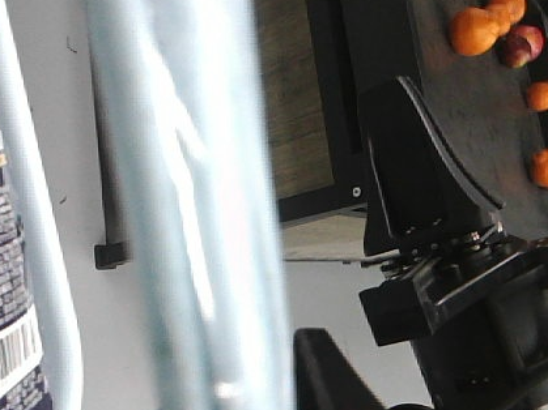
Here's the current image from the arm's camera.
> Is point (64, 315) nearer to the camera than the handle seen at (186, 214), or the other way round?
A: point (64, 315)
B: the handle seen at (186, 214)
B
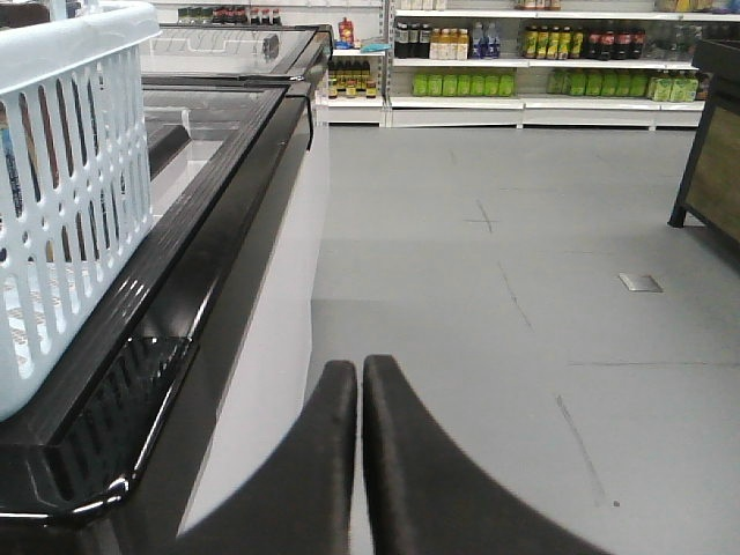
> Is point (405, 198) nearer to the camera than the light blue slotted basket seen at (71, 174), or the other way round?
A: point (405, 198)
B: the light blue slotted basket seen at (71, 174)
B
